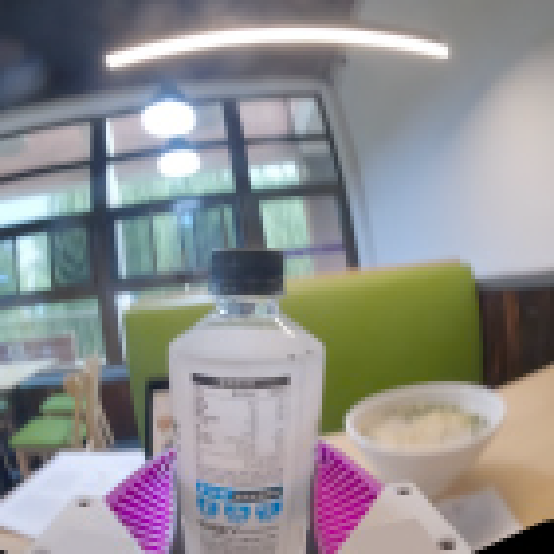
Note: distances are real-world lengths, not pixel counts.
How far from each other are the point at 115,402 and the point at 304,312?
80.67 inches

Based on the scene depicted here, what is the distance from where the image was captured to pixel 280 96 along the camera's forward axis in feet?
10.343

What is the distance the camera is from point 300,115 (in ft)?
10.812

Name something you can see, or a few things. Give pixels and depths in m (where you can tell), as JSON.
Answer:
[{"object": "green booth seat", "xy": [390, 324], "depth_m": 1.063}, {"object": "white bowl", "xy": [422, 430], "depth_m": 0.339}, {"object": "clear water bottle", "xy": [241, 422]}, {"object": "long ceiling light", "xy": [273, 37]}]

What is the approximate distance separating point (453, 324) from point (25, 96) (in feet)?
11.703

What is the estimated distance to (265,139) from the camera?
3.155 m

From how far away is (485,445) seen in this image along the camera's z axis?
0.253 meters

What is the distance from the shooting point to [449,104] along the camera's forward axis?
58.58 inches

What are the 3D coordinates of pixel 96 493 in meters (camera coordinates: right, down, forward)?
(-0.238, 0.288, 0.345)

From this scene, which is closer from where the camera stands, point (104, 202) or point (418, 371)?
point (418, 371)

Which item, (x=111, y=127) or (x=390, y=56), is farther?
(x=111, y=127)

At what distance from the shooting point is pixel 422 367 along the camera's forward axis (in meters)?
1.054

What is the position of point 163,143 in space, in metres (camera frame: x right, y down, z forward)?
(-1.009, -1.249, 2.863)

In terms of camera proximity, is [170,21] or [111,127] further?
[111,127]

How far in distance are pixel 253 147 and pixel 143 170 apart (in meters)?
1.046

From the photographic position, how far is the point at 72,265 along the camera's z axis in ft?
8.214

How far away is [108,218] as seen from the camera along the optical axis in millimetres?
2645

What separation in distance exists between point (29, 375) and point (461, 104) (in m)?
2.638
